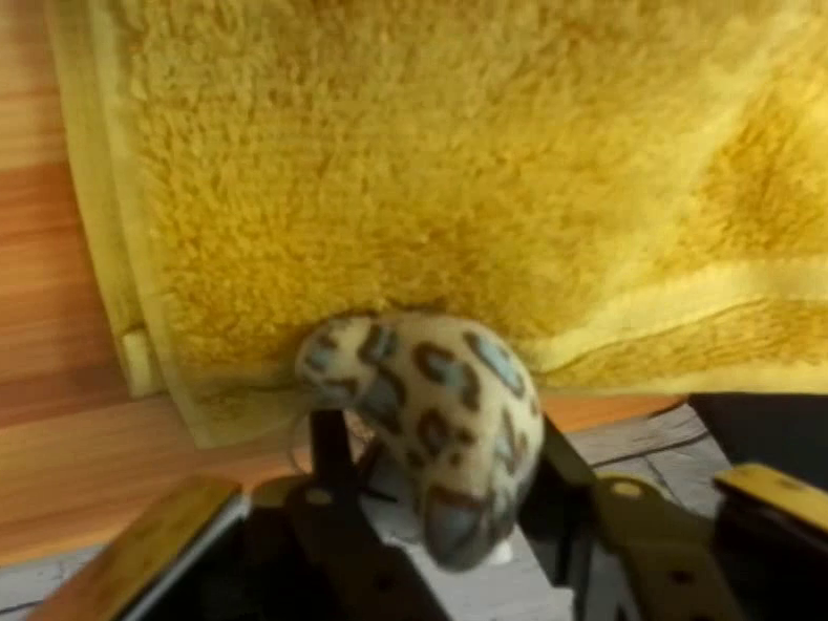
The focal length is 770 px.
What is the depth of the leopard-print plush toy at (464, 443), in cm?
13.8
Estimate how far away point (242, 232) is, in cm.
13.1
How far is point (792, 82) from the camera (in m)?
0.129
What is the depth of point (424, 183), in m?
0.129
